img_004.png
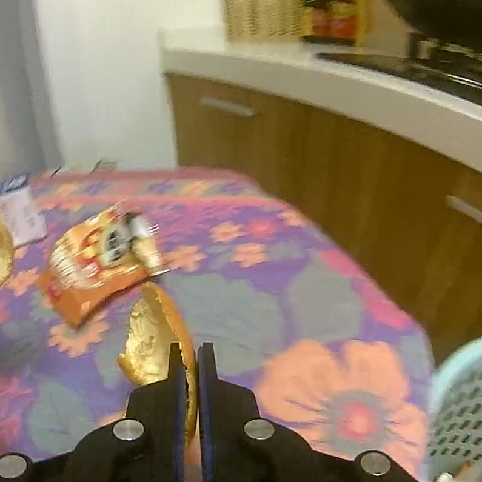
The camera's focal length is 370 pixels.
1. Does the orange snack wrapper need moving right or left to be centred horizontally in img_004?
right
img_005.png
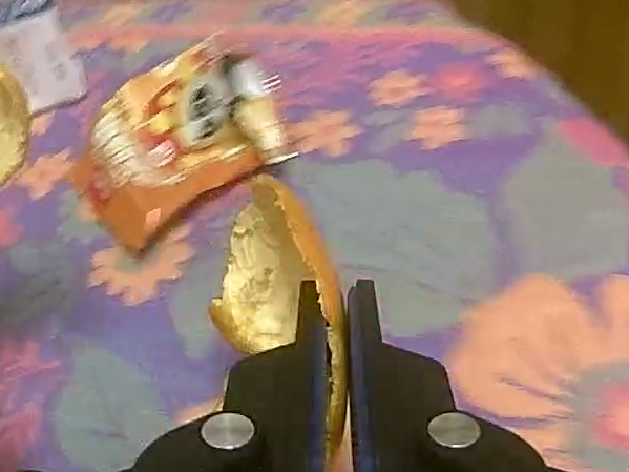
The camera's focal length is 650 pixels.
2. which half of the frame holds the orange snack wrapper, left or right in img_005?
left
